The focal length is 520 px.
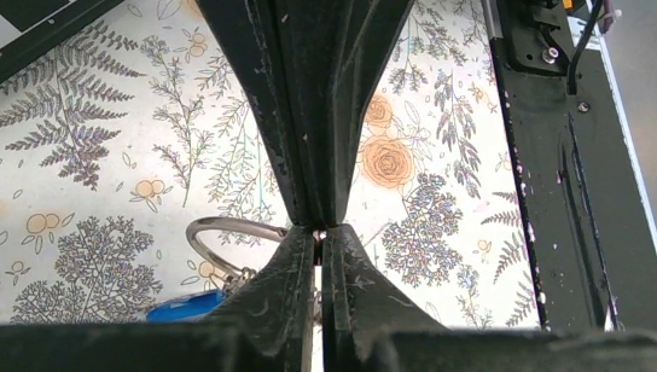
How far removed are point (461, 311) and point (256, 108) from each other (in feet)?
0.921

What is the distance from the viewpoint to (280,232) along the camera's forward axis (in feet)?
1.069

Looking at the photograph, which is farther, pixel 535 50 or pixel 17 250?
pixel 535 50

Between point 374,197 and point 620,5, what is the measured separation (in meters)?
0.369

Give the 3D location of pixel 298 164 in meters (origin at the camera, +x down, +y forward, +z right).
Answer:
(-0.005, 0.117, -0.007)

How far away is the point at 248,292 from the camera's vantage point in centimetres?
9.1

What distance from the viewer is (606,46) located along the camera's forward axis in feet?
1.612

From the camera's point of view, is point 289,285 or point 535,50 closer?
point 289,285

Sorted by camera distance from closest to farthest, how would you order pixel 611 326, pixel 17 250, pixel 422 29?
pixel 17 250 → pixel 611 326 → pixel 422 29

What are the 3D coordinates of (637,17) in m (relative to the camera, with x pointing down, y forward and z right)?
(-0.174, 0.524, 0.319)

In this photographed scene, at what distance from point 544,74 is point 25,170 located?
0.402 m

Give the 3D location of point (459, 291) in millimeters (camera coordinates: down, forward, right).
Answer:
(72, 355, 89)

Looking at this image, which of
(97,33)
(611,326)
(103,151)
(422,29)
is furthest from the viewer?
(422,29)

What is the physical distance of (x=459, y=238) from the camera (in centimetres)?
36.8

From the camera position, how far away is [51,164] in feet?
0.983

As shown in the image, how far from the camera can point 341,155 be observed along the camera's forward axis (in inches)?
4.69

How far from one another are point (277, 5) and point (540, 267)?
34.5 centimetres

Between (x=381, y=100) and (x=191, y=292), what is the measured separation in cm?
19.3

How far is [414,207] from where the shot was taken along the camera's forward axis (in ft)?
1.200

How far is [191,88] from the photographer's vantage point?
344 millimetres

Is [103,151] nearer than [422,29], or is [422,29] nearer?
[103,151]

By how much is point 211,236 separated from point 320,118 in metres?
0.224

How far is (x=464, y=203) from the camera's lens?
1.247 feet
